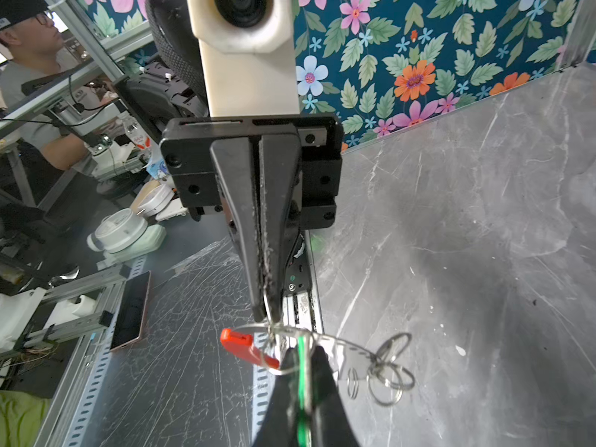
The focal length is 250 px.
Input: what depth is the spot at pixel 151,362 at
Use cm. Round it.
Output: 50 centimetres.
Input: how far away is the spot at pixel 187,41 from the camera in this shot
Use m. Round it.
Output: 0.17 metres.
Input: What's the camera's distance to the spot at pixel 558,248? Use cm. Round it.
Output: 37 centimetres.
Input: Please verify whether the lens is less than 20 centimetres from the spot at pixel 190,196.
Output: Yes.
